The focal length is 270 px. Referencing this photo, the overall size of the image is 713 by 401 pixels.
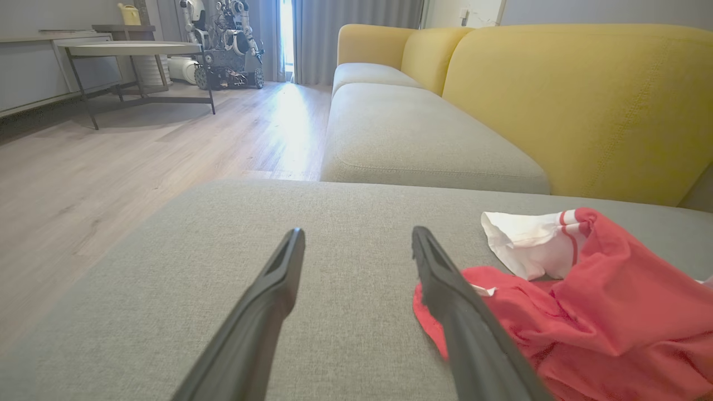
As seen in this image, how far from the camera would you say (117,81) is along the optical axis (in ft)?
6.70

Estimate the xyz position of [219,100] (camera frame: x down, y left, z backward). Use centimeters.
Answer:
(-100.3, 122.8, -240.2)

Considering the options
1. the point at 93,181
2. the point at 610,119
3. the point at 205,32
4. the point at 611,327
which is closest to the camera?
the point at 611,327

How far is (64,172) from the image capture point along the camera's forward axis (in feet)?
3.72

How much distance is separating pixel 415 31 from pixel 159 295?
2.84 m

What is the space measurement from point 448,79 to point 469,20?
0.84 metres

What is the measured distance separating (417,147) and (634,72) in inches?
17.97

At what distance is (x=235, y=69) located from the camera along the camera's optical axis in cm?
285.8

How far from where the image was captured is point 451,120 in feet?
2.93

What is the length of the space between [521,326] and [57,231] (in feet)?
4.11

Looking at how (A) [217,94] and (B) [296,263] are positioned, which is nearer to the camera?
(B) [296,263]

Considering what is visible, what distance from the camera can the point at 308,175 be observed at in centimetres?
131.7

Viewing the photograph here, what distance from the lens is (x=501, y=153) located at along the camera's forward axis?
2.242ft

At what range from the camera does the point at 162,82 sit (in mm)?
2563

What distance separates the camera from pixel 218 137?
5.322ft

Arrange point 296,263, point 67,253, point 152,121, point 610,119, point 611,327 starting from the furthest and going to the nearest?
1. point 152,121
2. point 67,253
3. point 610,119
4. point 611,327
5. point 296,263

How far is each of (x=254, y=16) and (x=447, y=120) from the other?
10.664 ft

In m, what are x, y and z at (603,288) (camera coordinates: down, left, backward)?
(0.052, -0.170, -0.180)

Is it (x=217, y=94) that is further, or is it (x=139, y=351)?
(x=217, y=94)

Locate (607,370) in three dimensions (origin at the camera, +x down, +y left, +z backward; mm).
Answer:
(107, -170, -174)

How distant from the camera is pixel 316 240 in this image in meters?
0.31

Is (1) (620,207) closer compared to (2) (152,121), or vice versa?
(1) (620,207)

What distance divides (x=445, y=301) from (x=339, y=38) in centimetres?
303.8
